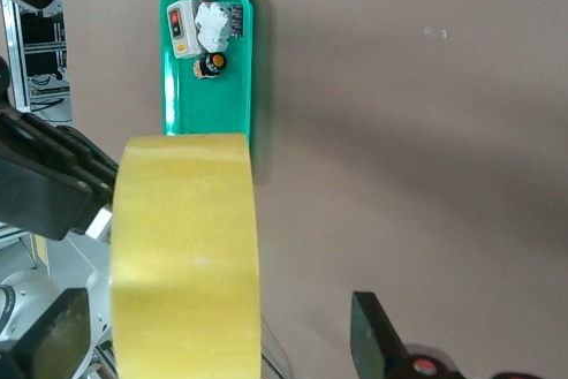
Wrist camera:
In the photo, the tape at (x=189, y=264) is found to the left of the gripper.
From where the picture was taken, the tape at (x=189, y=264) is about 0.15 m away.
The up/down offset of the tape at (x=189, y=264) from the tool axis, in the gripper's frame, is 0.02 m up.
